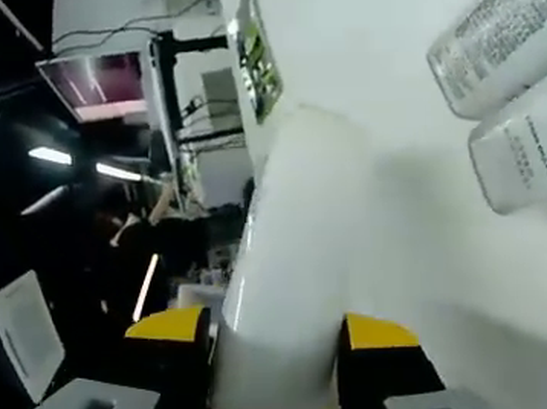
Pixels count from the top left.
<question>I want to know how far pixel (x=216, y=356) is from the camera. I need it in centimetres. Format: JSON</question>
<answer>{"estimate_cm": 9.6}</answer>
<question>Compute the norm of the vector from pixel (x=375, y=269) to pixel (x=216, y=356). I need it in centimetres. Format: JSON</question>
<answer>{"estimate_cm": 13.9}</answer>
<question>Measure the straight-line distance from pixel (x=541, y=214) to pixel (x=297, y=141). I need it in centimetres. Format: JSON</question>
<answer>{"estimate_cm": 9.3}</answer>
